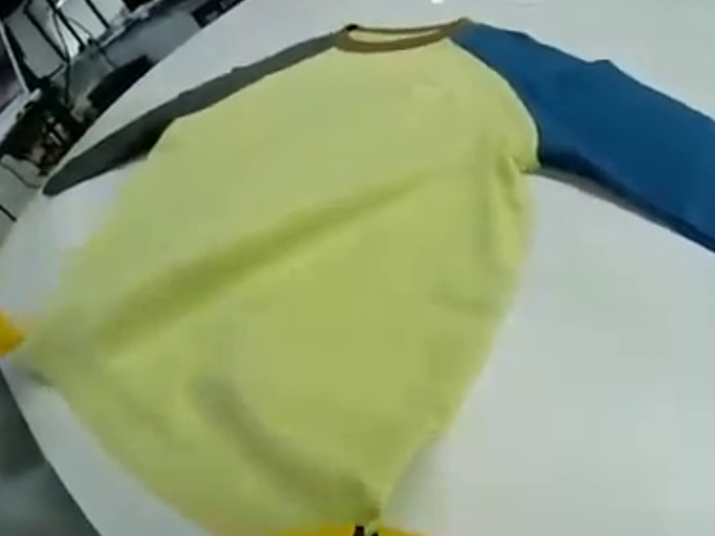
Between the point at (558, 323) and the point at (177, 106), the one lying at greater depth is the point at (177, 106).
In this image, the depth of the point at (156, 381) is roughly 7 in.
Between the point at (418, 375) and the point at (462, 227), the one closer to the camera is the point at (418, 375).
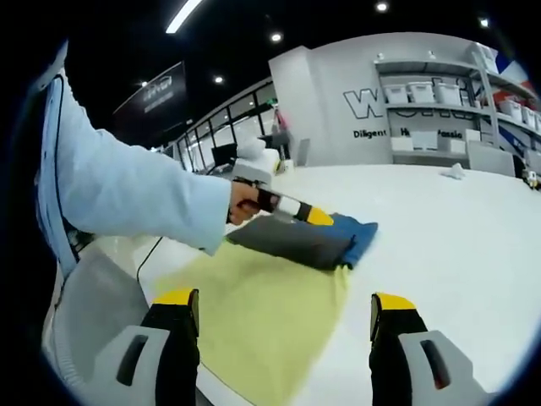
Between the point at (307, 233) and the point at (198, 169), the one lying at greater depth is the point at (198, 169).
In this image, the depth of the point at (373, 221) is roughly 15 in.
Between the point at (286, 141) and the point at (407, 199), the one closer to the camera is the point at (407, 199).
